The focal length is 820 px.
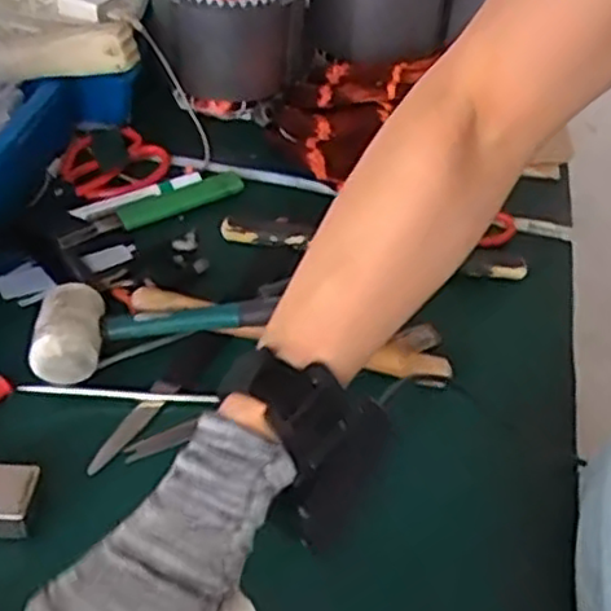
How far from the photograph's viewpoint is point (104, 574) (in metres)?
0.33

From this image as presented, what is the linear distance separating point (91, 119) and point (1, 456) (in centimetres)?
37.2

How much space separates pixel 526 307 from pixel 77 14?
19.37 inches

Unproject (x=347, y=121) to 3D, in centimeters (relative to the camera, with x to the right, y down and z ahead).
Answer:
(4.0, -17.4, 76.1)

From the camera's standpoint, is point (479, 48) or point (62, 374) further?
point (62, 374)

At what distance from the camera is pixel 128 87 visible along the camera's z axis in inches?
30.70

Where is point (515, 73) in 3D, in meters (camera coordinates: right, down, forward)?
(0.088, -0.097, 0.335)

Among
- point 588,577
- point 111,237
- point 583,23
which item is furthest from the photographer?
point 111,237

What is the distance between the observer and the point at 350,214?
0.39 m

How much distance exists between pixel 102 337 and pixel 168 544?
1.007 ft

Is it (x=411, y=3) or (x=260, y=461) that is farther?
(x=411, y=3)

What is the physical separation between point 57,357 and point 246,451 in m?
0.28

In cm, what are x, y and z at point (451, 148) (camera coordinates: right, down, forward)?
(6.5, -7.0, 36.1)

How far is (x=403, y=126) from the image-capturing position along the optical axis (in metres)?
0.39

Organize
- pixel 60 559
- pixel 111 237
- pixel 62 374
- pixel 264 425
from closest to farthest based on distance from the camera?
1. pixel 264 425
2. pixel 60 559
3. pixel 62 374
4. pixel 111 237

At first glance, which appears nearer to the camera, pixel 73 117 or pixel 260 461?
pixel 260 461

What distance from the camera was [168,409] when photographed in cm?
60.3

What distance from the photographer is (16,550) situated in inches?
20.84

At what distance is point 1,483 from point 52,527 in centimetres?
4.3

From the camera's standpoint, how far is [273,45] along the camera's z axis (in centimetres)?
81.2

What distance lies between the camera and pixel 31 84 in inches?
28.90

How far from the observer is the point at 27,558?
0.53 m

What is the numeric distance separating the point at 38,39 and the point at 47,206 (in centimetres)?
15.2
